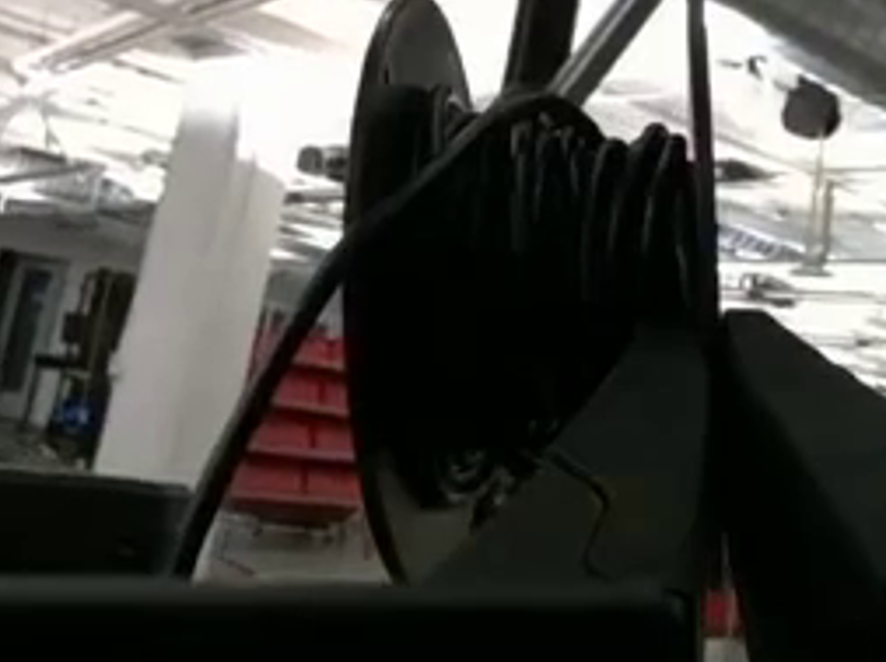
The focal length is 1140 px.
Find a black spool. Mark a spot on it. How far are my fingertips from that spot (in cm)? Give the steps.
Where the fingertips would meet: at (700, 362), depth ≈ 11.0 cm
Black spool: at (530, 257), depth ≈ 11.3 cm
Forward = object depth - fingertip depth = 11.3 - 11.0 = 0.3 cm
Right of the fingertips ≈ -1.7 cm
Down from the fingertips ≈ -1.0 cm
Straight-line distance = √(forward² + right² + down²) = √(0.3² + (-1.7)² + (-1.0)²) = 2.0 cm
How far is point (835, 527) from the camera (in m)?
0.067
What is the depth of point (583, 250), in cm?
11.3
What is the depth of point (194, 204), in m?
4.957
